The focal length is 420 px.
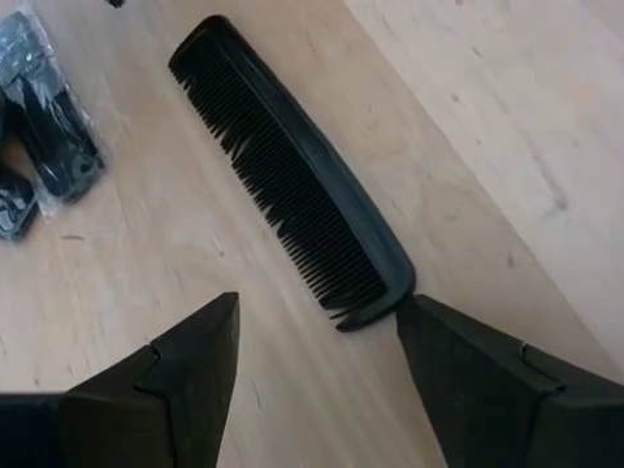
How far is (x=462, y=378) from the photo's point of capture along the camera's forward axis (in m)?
0.080

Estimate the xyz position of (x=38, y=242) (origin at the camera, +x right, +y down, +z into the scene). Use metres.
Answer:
(-0.114, 0.004, 0.166)

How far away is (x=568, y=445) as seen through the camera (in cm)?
5.5

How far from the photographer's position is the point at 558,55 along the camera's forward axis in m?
0.118

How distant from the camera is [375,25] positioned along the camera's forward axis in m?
0.139

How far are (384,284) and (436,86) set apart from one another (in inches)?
2.39

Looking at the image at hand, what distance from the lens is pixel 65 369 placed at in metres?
0.147

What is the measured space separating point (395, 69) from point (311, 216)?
0.173 ft

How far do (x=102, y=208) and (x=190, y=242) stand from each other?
0.151 feet

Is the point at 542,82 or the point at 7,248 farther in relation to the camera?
the point at 7,248

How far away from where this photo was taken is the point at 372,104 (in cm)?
13.2

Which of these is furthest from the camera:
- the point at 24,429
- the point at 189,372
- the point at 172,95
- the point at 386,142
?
the point at 172,95

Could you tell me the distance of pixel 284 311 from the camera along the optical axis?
0.412 ft

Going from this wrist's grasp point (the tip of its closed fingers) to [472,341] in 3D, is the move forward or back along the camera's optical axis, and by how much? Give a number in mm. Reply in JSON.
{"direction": "back", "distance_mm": 31}

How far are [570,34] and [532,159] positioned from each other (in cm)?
3.7

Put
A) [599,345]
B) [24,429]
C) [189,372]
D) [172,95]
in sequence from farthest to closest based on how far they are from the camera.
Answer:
[172,95] > [599,345] > [189,372] > [24,429]

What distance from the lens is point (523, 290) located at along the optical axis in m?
0.108

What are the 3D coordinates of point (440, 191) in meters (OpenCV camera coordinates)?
(0.035, -0.012, 0.120)

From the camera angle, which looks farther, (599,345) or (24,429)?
(599,345)

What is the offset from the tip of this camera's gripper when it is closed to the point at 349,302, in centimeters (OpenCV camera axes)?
(0.9, 0.0, 0.9)

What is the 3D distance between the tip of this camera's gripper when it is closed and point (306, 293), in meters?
0.016

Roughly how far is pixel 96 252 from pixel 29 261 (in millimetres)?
38

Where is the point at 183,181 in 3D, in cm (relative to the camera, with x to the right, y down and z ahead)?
(-4.6, -1.9, 14.9)

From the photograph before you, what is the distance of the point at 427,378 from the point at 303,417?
41 mm

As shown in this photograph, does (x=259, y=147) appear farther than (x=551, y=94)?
Yes

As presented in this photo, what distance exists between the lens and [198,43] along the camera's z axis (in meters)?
0.156

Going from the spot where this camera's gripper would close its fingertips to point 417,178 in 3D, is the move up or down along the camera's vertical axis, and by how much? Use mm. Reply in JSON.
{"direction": "up", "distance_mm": 35}
